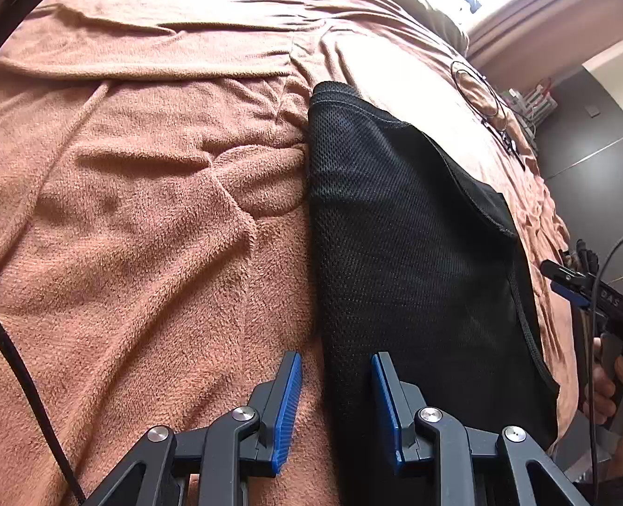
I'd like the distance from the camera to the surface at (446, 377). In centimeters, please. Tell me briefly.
The depth of the surface at (446, 377) is 13.6 cm.
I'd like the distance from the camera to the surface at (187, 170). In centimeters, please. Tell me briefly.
The depth of the surface at (187, 170) is 12.1 cm.
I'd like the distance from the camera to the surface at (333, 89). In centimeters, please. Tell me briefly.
The depth of the surface at (333, 89) is 17.0 cm.
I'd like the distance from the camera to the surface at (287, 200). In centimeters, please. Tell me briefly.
The depth of the surface at (287, 200) is 14.3 cm.
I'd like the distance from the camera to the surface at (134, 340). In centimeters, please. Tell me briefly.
The depth of the surface at (134, 340) is 8.0 cm.
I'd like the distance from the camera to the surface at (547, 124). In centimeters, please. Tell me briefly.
The depth of the surface at (547, 124) is 114.4 cm.
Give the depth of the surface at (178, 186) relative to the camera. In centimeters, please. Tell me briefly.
The range from the camera to the surface at (178, 186) is 11.3 cm.
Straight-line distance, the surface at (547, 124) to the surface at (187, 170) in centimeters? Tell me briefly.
The distance separating the surface at (547, 124) and the surface at (187, 170) is roughly 193.9 cm.
